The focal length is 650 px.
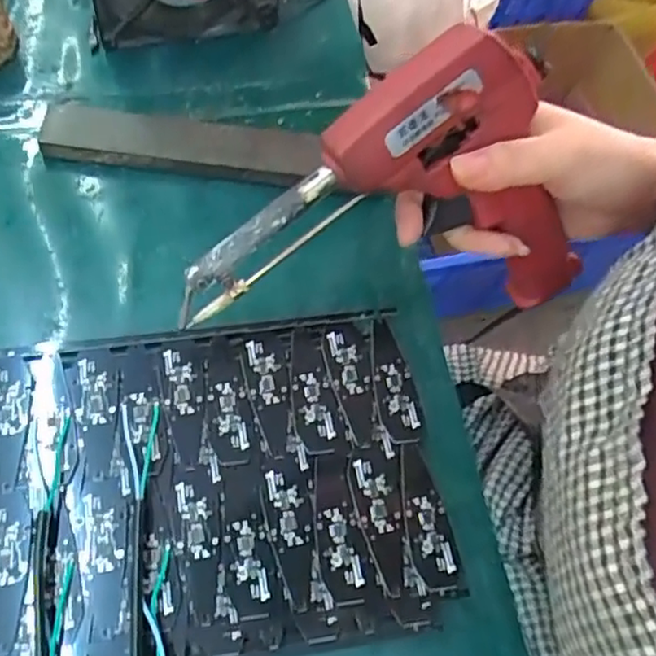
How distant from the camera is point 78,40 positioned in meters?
0.41

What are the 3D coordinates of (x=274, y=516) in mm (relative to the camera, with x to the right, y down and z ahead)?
(-26, 89, 306)

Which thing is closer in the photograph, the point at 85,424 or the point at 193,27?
the point at 85,424

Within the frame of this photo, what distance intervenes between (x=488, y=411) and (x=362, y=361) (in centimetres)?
15.9

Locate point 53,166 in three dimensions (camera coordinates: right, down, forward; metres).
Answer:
(-0.167, -0.098, 0.373)

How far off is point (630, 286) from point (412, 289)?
12.4 cm

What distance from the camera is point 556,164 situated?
0.969 feet

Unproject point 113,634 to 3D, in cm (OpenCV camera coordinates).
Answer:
(-9.4, 13.5, 27.5)

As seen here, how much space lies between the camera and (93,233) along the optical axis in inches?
14.22

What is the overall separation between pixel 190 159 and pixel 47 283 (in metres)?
0.11

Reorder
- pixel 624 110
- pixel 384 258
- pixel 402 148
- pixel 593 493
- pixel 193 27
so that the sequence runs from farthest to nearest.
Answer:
pixel 624 110
pixel 193 27
pixel 384 258
pixel 402 148
pixel 593 493

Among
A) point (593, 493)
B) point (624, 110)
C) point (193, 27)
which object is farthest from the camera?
point (624, 110)

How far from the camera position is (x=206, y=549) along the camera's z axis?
0.970 feet

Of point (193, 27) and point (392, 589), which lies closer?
point (392, 589)

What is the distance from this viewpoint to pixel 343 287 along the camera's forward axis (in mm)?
364

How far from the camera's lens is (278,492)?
0.31 m

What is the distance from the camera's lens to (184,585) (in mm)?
289

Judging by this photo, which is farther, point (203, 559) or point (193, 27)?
point (193, 27)

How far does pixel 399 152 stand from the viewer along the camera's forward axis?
0.930 feet

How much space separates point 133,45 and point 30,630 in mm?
358

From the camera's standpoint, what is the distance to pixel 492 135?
296 mm

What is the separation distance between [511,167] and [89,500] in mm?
242
